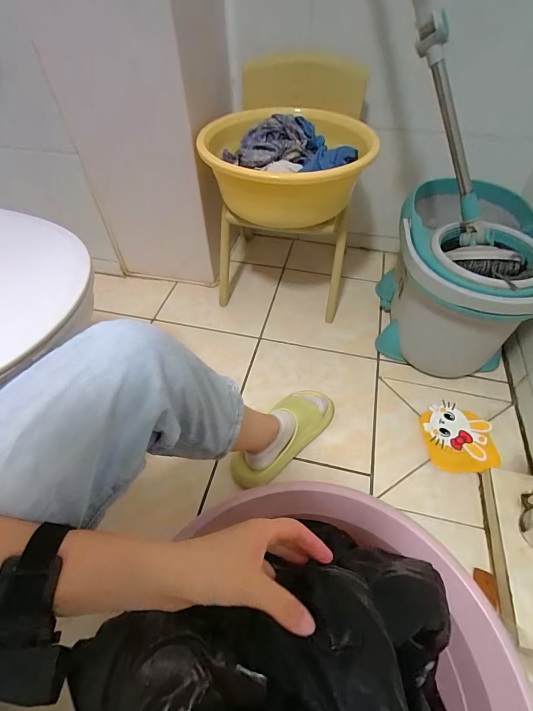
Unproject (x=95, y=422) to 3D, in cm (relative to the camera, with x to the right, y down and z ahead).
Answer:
(-13.3, 5.2, 27.6)

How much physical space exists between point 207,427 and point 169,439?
0.089 m

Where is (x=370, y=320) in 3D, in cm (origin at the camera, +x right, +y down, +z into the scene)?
(30.0, -10.1, 102.1)

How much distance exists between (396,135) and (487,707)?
3.496 feet

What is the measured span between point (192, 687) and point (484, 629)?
0.333 m

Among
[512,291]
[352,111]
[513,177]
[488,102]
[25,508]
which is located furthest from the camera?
[513,177]

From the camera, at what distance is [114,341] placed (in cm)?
28.8

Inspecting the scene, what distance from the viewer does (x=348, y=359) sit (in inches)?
35.32

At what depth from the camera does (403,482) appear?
69.1 cm

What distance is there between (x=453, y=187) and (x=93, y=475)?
3.260 ft

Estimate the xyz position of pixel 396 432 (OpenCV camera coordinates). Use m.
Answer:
(0.280, 0.166, 0.763)

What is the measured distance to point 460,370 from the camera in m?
0.822

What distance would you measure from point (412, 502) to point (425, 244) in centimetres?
50.9

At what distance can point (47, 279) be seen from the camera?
512 mm

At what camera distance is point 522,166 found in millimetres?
986

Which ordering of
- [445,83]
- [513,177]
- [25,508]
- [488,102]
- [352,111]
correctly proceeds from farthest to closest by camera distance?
[513,177] → [352,111] → [488,102] → [445,83] → [25,508]

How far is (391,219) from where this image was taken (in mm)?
1296

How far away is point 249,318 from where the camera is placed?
97.2 cm

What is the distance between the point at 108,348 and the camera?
286mm

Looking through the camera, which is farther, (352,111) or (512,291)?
(352,111)

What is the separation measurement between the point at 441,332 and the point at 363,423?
10.12 inches

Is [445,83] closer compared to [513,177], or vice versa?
[445,83]

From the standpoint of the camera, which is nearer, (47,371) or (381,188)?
(47,371)
